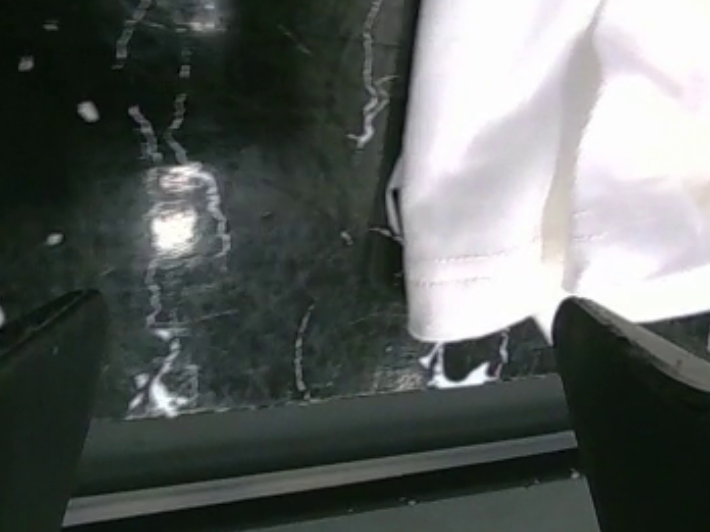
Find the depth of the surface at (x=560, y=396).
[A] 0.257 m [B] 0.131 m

A

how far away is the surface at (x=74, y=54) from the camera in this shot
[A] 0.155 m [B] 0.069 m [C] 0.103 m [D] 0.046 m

A

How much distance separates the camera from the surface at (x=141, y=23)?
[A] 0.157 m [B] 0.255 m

A

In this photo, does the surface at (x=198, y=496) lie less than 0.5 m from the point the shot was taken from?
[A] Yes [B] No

A

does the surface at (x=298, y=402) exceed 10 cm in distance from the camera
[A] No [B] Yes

B

